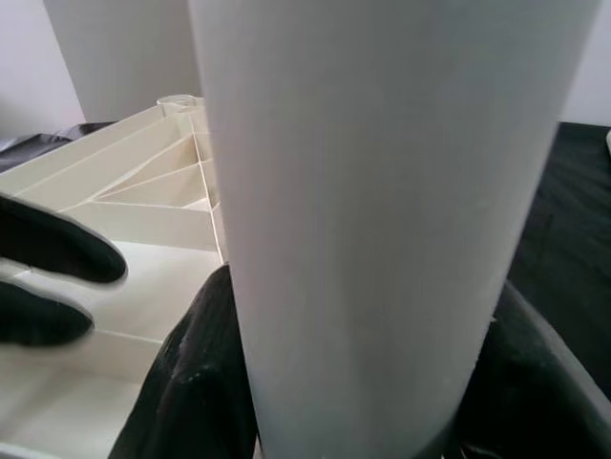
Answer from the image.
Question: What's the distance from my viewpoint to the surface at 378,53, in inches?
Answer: Depth: 1.5 inches.

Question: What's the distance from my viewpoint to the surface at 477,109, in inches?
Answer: Depth: 1.7 inches.

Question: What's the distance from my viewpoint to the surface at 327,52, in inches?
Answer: Depth: 1.6 inches.

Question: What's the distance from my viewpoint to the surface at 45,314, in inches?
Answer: Depth: 5.7 inches.

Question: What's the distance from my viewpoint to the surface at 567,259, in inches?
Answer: Depth: 11.8 inches.

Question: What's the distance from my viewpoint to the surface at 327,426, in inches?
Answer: Depth: 2.2 inches.

